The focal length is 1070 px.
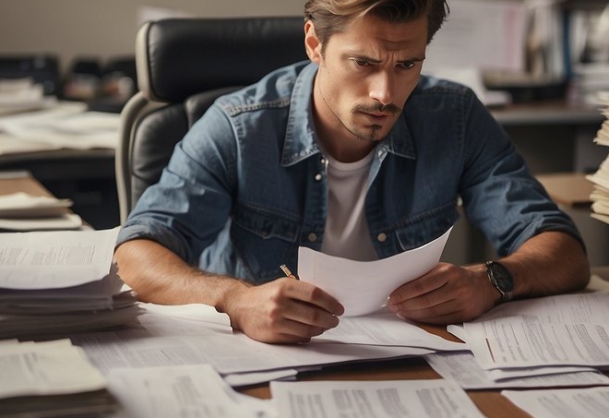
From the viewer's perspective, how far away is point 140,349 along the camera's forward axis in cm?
122

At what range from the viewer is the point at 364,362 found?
1.21 metres

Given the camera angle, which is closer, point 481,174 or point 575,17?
point 481,174

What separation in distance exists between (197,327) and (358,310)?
7.8 inches

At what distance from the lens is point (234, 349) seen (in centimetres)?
123

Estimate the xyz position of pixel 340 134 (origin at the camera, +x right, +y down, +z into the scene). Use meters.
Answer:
(0.06, -0.12, 1.75)

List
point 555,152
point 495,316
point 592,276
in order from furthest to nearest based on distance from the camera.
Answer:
point 555,152 > point 592,276 > point 495,316

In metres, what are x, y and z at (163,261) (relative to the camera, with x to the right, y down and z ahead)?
(-0.19, 0.07, 1.49)

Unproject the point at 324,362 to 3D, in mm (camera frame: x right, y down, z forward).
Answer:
(22, 168, 1185)

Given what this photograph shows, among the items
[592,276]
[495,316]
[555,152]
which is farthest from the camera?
[555,152]

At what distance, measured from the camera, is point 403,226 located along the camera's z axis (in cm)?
176

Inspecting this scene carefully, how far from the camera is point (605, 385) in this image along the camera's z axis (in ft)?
3.79

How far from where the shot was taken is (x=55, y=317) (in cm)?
122

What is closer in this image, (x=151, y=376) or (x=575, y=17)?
(x=151, y=376)

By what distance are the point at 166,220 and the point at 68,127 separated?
47.0 inches

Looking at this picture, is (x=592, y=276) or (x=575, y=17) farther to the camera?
(x=575, y=17)

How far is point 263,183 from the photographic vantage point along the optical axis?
1700mm

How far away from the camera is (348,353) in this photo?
121cm

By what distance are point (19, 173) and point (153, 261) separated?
1.01 metres

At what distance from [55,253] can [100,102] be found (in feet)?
5.75

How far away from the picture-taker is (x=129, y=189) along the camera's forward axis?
1.94 metres

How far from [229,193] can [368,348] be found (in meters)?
0.54

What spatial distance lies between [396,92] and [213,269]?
0.46 meters
